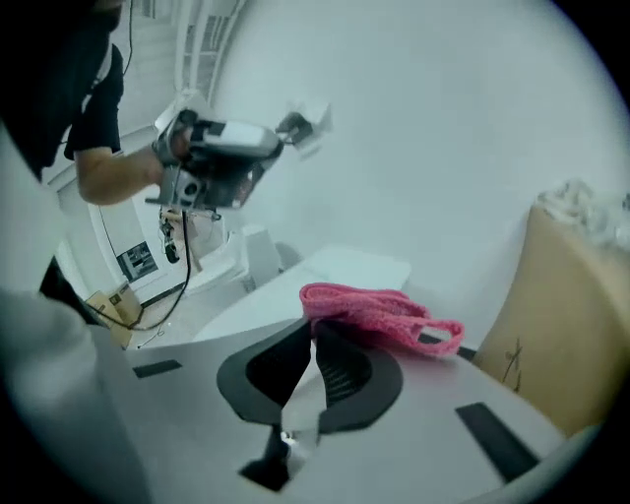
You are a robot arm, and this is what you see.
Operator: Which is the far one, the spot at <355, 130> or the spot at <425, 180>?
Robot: It would be the spot at <355, 130>.
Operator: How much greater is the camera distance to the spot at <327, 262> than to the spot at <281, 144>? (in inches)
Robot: Around 18.2 inches, I think.
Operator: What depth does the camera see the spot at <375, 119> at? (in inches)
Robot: Looks like 14.6 inches.
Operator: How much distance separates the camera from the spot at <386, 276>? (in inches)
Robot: That's 14.6 inches.
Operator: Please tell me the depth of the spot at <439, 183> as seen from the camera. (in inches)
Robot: It's roughly 13.1 inches from the lens.
